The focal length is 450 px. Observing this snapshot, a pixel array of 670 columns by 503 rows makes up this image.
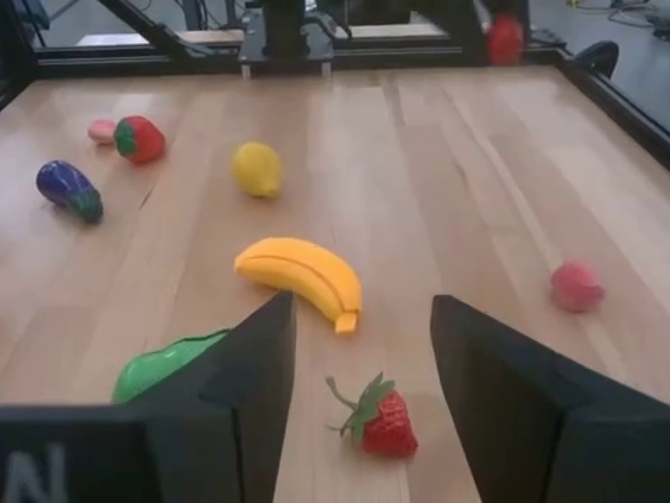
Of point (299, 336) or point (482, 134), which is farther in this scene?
point (482, 134)

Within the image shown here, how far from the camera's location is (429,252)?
13.72 inches

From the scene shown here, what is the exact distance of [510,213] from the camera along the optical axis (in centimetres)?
38.7

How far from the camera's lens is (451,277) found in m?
0.330

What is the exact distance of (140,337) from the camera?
0.933 feet

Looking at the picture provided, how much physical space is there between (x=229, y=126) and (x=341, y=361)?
326 mm

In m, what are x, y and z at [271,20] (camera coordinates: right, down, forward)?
(-0.082, -0.297, 0.575)

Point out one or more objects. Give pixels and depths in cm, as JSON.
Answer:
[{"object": "strawberry", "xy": [380, 417], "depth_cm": 22.1}]

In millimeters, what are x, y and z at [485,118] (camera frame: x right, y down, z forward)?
(169, -151, 518)

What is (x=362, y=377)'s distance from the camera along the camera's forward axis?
10.50 inches

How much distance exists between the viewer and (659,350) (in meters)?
0.286

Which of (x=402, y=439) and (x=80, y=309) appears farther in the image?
(x=80, y=309)

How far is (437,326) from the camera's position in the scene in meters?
0.102

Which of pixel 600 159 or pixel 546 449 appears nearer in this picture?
pixel 546 449

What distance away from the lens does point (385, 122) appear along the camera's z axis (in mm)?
508

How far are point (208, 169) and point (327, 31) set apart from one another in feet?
1.081

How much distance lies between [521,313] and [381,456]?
0.139m

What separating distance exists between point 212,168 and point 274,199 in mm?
82
